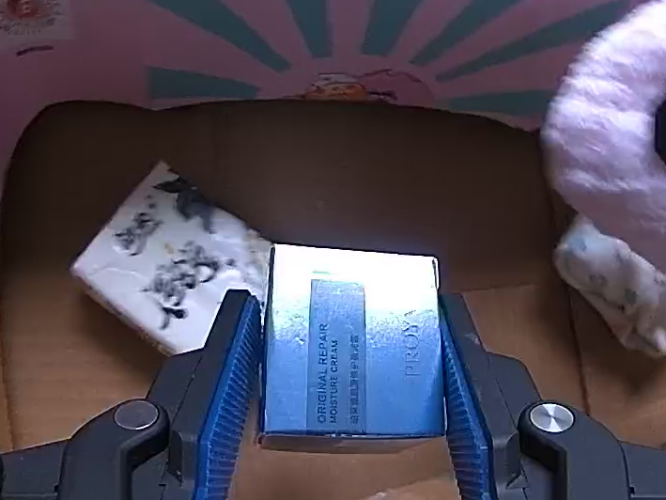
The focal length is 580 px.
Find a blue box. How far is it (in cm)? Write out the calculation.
Pixel: (350, 354)
Edge pixels: (351, 250), (351, 447)
Size in the image = 447 - 250 = 197 px
Real size ~ 3.8 cm
Depth = focal length * real size / size in the image = 580 * 3.8 / 197 = 11.2 cm
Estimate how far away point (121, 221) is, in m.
0.191
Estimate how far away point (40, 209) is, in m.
0.199
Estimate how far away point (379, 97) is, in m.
0.236
